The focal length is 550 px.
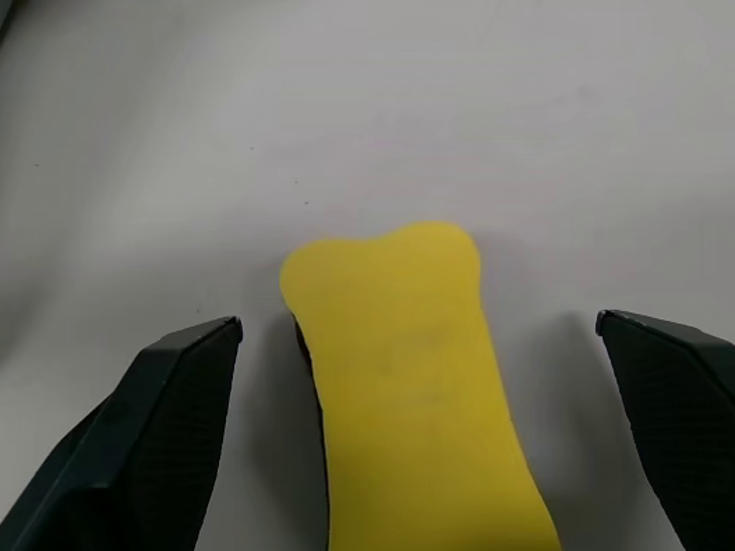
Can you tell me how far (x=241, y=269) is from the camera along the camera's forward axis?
0.119 m

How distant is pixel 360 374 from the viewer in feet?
0.303

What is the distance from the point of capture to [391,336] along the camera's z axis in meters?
0.096

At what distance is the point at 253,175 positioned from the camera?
0.133m

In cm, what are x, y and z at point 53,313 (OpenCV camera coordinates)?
(-6.6, 0.8, 11.5)

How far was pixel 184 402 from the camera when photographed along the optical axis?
0.074 meters

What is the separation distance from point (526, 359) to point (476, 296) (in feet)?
0.061

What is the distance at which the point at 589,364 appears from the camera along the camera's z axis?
0.106 meters

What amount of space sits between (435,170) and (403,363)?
57mm

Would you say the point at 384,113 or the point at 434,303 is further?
the point at 384,113

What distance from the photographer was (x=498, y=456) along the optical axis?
8.5 cm

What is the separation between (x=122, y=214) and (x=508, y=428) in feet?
0.320

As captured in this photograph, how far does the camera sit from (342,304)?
9.9 centimetres

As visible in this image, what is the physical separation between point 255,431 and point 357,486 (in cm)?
2.7

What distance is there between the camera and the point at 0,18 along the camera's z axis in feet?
0.530

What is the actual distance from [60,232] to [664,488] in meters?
0.130

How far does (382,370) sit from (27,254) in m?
0.087

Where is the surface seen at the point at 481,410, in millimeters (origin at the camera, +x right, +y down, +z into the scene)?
(19, 22, 89)

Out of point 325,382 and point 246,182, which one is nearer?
point 325,382

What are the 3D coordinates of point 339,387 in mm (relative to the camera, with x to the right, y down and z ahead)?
(-5, 19, 91)

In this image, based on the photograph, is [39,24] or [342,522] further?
[39,24]
